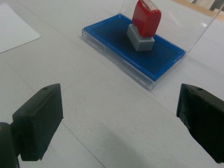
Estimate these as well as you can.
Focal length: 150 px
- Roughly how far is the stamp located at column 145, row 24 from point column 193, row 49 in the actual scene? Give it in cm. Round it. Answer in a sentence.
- The distance of the stamp located at column 145, row 24 from point column 193, row 49 is about 12 centimetres.
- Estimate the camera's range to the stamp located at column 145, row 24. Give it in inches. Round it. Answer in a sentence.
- The z-distance from the camera to the stamp located at column 145, row 24 is 7 inches.
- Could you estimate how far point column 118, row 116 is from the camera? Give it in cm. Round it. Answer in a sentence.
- The distance between the lens and point column 118, row 116 is 16 centimetres.
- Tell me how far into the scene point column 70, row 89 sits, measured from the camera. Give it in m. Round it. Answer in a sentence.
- The z-distance from the camera to point column 70, row 89 is 0.18 metres.
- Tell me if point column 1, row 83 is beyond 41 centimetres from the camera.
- no
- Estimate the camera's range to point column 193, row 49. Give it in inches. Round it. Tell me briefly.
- Point column 193, row 49 sits 10 inches from the camera.
